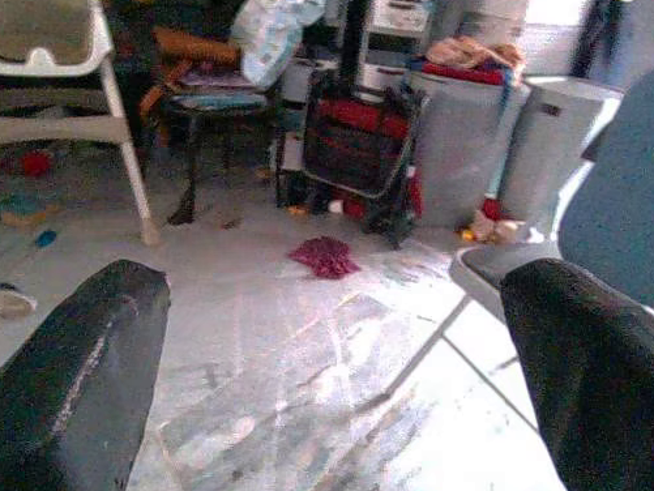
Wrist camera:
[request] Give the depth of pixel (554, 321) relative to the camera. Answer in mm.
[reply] Estimated at 86 millimetres.
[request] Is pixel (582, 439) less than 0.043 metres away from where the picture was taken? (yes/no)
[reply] no
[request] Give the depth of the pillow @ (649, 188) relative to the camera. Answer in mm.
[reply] Its depth is about 896 millimetres.
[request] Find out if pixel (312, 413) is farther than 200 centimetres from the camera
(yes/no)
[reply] no
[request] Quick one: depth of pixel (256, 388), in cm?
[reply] Its depth is about 116.2 centimetres.
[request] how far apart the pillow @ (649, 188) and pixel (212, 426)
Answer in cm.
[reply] approx 90.6 centimetres
